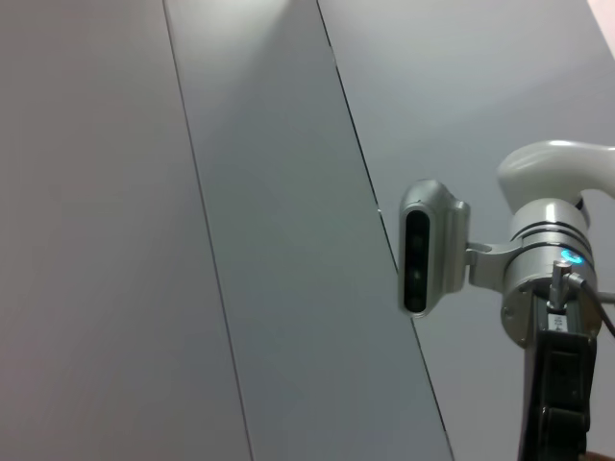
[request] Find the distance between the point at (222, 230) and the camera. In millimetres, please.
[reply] Around 635 mm.
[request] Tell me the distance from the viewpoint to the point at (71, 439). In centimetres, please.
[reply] Around 43.6 cm.
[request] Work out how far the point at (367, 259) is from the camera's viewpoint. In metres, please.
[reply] Around 0.854 m.
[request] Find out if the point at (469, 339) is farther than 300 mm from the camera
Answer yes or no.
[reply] Yes.
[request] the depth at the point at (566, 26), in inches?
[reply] Around 29.8 in.
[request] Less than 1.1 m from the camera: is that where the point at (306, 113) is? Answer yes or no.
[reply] Yes.
